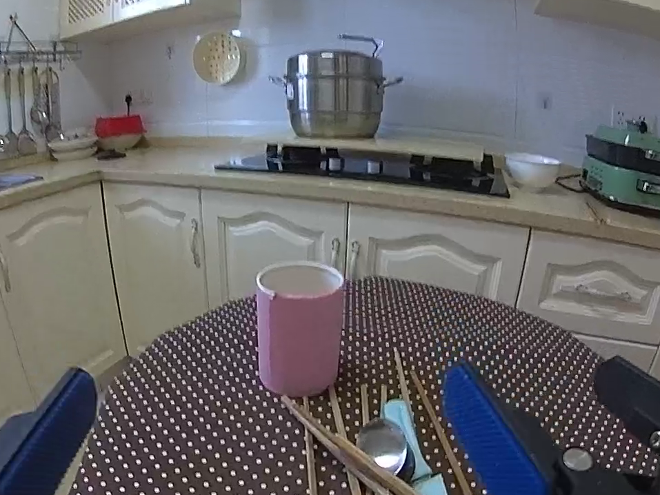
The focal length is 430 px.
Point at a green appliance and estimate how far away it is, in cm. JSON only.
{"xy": [631, 175], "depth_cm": 70.0}
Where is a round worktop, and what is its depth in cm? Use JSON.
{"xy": [196, 478], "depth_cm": 29.3}
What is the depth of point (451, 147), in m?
1.04
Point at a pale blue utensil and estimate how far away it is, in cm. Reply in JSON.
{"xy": [431, 492], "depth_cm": 25.5}
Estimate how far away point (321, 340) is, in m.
0.38
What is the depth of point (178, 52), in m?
1.67
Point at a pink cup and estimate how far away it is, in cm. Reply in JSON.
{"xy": [300, 327], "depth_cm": 36.6}
